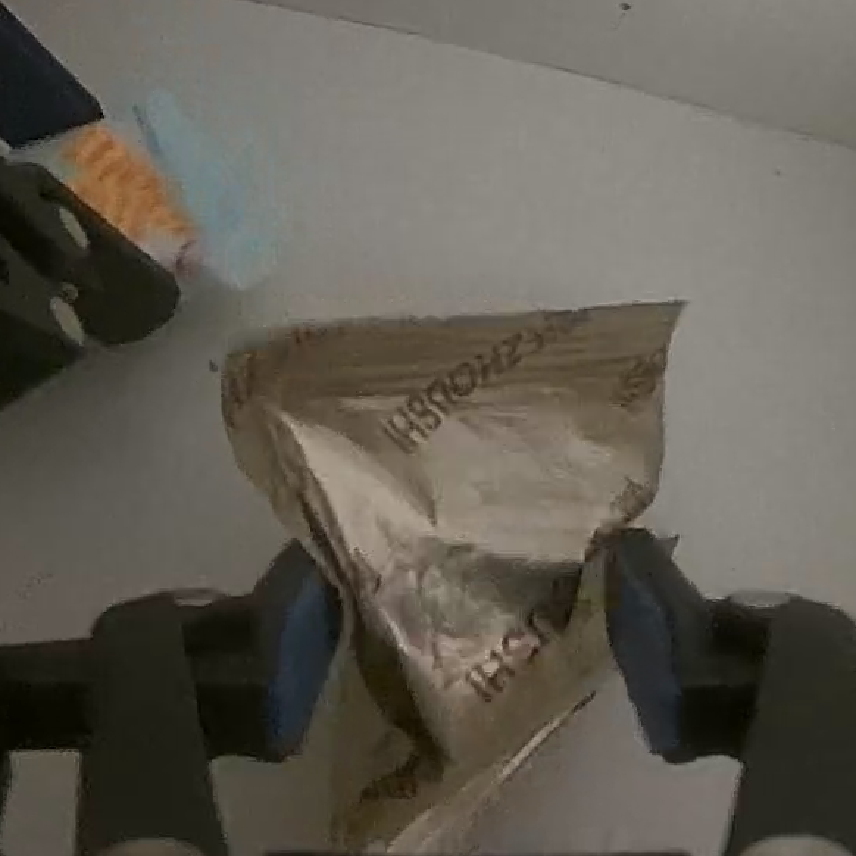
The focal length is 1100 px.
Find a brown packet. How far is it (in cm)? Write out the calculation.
Location: (449, 469)
Edges: (450, 319), (480, 810)
Span in the image = sqrt((480 - 450)^2 + (810 - 319)^2) = 492 px
True span: about 6.5 cm
Depth = focal length * true span / span in the image = 1100 * 6.5 / 492 = 14.5 cm
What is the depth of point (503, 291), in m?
0.236
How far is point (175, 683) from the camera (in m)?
0.081
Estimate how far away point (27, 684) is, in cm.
8.2
